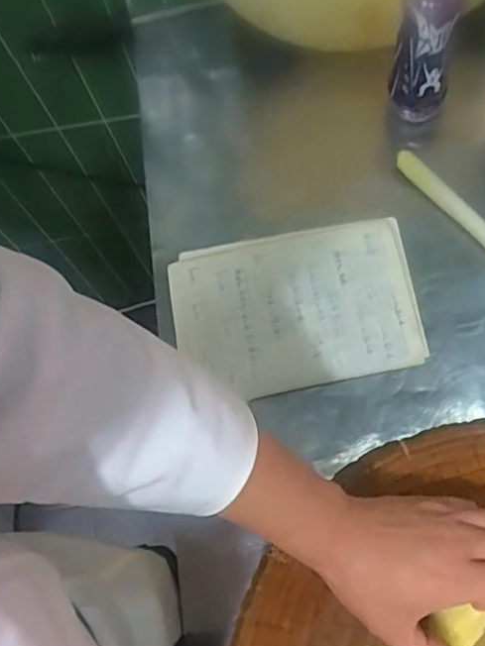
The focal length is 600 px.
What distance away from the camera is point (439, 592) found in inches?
13.87

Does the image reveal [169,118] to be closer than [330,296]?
No

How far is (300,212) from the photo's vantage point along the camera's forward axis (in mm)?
678

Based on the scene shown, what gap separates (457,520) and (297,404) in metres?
0.248

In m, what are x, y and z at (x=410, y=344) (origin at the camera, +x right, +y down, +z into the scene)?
(0.175, 0.023, 0.600)

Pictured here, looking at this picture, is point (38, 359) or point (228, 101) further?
point (228, 101)

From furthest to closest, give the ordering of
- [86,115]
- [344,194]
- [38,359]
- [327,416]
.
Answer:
[86,115], [344,194], [327,416], [38,359]

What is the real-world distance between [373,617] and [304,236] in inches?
16.46

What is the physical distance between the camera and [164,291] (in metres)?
0.685

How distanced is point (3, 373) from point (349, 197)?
18.49 inches

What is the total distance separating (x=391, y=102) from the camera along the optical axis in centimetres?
72.1

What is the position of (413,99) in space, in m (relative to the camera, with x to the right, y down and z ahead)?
(0.198, -0.253, 0.688)

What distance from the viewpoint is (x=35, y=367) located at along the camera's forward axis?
0.304 m

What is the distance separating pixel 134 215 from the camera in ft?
3.965

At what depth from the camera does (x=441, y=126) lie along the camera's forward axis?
0.753 m

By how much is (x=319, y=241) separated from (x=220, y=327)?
144mm

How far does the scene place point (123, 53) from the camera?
864mm

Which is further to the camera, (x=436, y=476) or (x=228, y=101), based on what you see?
(x=228, y=101)

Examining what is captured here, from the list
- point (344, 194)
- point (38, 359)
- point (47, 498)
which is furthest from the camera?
point (344, 194)

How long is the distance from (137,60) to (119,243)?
0.429 m

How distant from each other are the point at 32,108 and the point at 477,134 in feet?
2.440

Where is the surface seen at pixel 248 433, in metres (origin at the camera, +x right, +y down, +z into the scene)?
(0.005, 0.067, 0.354)

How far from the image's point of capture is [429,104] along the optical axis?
70.0 cm
